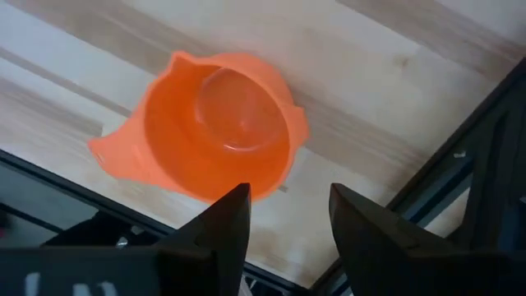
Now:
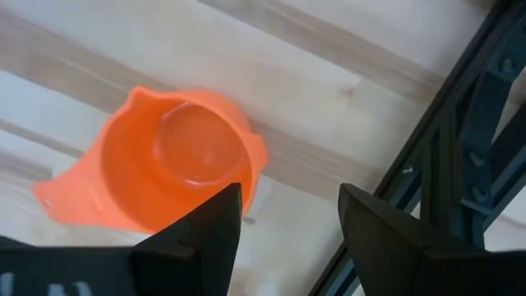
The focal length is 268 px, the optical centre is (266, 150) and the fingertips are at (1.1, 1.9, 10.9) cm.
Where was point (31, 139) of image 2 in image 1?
[84, 95]
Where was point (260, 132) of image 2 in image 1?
[301, 103]
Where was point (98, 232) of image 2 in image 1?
[143, 185]
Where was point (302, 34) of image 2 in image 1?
out of view
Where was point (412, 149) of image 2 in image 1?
[469, 132]
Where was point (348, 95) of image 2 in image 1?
[402, 66]
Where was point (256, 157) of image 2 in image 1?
[295, 131]
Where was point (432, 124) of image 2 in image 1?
[500, 106]
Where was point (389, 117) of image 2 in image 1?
[449, 94]
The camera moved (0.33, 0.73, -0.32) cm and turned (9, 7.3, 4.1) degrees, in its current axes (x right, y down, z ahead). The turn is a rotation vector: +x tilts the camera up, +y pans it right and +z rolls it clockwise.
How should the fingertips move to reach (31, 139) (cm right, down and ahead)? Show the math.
Match in image 1: (84, 95)
Lens distortion: small
Corrected for the turn = (84, 95) rotated by (-9, -7.3, -4.1) degrees = (30, 150)
Disparity in y = 150 - 139 = 11 px
Pixels from centre = 150 - 150 = 0 px
Depth = (focal length * move down - pixels from centre * move ahead) / disparity = (268 * 0.73 - 0 * (-0.32)) / 11 = (195.64 - 0) / 11 = 195.64 / 11 = 17.8 cm
Right of the camera ~ -15.9 cm
Down from the camera ~ -0.7 cm
From the fingertips = (right, down, depth) - fingertips = (-15.9, -0.7, 17.8) - (1.1, 1.9, 10.9) = (-17.0, -2.6, 6.9) cm
Between the fingers? no
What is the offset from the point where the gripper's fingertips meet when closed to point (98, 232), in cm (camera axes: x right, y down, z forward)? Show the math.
Match in image 1: (143, 185)
Lens distortion: small, but the point shifts too little to triangulate reliably
Estimated depth ~ 19.9 cm
Right of the camera ~ -12.7 cm
Down from the camera ~ 6.2 cm
From the fingertips = (right, down, depth) - fingertips = (-12.7, 6.2, 19.9) - (1.1, 1.9, 10.9) = (-13.8, 4.3, 9.0) cm
Between the fingers? no
